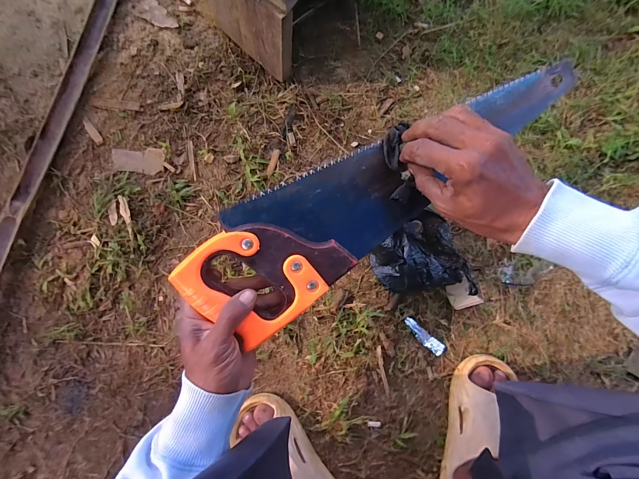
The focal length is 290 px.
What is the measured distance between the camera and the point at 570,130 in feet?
1.815

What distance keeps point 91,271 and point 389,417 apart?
582 millimetres

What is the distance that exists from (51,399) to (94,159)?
16.59 inches

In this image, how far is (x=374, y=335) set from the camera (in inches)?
20.42

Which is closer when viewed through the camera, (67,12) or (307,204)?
(307,204)

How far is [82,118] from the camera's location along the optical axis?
1.827ft

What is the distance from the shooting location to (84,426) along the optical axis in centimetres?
50.8

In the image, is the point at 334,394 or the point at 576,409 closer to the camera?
the point at 576,409

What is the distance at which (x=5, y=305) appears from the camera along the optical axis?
529mm

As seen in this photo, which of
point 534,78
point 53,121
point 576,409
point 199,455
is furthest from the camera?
point 53,121

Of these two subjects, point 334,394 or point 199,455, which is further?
point 334,394

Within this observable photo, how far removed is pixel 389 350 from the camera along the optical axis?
0.519m

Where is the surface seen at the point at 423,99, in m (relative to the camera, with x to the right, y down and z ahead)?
(0.209, -0.279, 0.583)

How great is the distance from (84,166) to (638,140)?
1023 millimetres

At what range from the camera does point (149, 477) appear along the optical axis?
254mm

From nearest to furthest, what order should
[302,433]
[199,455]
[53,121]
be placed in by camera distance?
1. [199,455]
2. [302,433]
3. [53,121]

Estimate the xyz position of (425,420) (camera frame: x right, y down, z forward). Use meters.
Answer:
(0.182, 0.310, 0.500)

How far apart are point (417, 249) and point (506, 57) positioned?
43.5 centimetres

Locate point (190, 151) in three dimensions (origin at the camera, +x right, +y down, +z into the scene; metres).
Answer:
(-0.241, -0.164, 0.562)

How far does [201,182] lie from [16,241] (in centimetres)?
32.3

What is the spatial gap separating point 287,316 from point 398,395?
0.329 meters

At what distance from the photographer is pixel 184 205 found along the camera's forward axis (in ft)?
1.817

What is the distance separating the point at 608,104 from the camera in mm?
558
